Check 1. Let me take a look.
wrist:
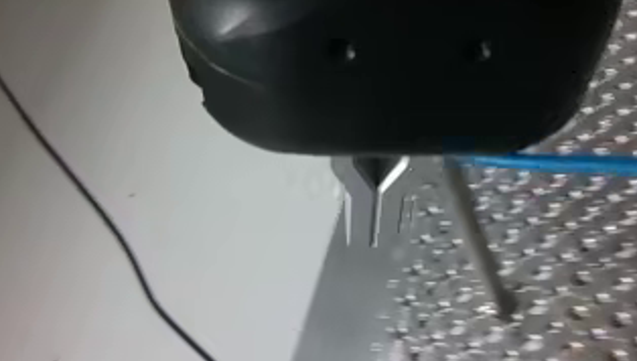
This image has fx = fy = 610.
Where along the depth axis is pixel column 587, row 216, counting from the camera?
Around 34.6 centimeters.
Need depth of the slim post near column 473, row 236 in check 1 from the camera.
The camera is 26.5 centimeters from the slim post near column 473, row 236 in check 1.
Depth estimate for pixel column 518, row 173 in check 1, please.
About 37.5 centimeters.
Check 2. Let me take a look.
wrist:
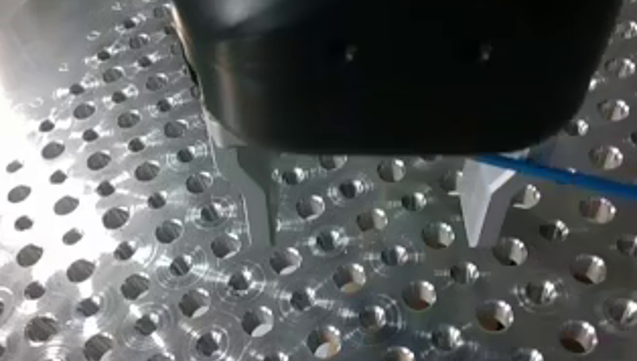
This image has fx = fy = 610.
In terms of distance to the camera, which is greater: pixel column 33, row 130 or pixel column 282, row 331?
My answer is pixel column 33, row 130.
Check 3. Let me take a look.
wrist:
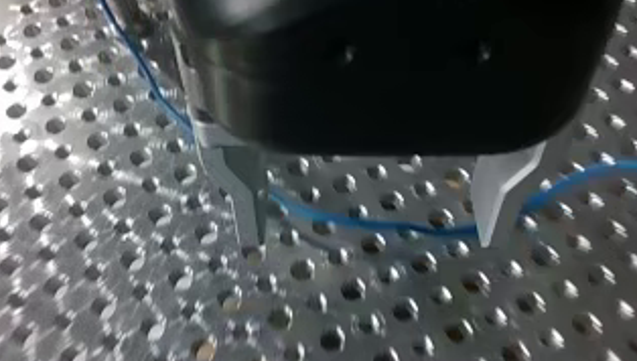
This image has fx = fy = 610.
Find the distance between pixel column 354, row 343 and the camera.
Estimated at 21.3 centimeters.
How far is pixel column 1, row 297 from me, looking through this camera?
It's roughly 22.4 centimeters from the lens.
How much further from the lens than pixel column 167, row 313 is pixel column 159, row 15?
Pixel column 159, row 15 is farther by 6.6 centimeters.
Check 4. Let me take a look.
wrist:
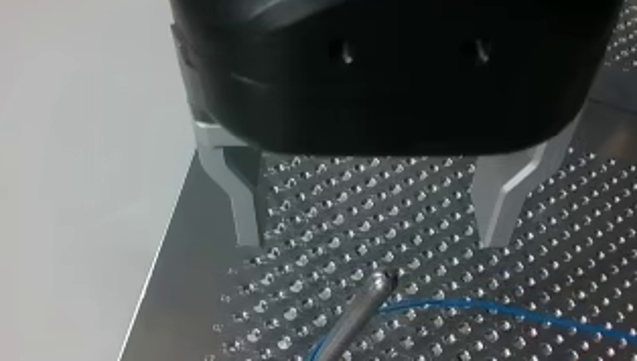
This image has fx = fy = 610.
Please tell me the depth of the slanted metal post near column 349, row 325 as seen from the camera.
It's roughly 28.2 centimeters from the lens.
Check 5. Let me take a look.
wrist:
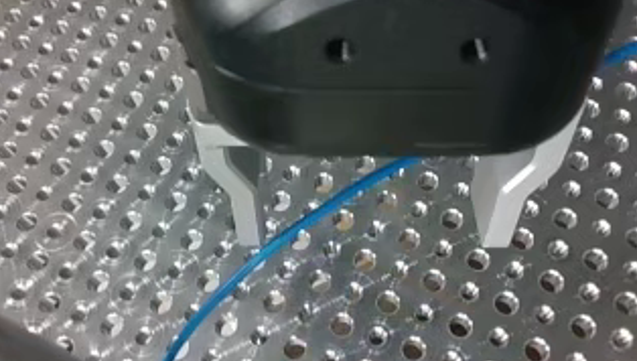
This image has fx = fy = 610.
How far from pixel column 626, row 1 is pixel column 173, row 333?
Best guess: 25.9 centimeters.
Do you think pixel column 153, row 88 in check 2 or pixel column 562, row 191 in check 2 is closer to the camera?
Pixel column 562, row 191 in check 2, I think.
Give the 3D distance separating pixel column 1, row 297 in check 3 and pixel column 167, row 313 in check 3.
Estimated: 6.1 centimeters.
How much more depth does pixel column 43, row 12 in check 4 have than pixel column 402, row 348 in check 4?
Approximately 11.5 centimeters.
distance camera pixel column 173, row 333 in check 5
Roughly 23.6 centimeters from the viewpoint.
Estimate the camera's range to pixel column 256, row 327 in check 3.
About 21.7 centimeters from the camera.
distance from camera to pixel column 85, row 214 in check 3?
The camera is 23.9 centimeters from pixel column 85, row 214 in check 3.
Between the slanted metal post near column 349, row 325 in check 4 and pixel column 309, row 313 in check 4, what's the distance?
I get 12.3 centimeters.
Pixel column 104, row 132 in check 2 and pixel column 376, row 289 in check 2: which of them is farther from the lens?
Probably pixel column 104, row 132 in check 2.
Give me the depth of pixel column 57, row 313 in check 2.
Maybe 18.1 centimeters.
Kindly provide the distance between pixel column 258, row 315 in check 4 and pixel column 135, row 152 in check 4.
Close to 15.4 centimeters.
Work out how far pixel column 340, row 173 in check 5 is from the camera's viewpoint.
Roughly 26.5 centimeters.
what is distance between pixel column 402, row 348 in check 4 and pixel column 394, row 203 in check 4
11.1 centimeters
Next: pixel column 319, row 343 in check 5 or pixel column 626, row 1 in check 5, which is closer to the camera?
Pixel column 319, row 343 in check 5 is closer to the camera.
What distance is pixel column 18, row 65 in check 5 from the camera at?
It's 30.5 centimeters away.
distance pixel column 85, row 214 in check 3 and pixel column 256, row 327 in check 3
8.1 centimeters or so.
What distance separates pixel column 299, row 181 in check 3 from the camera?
24.4 centimeters or so.
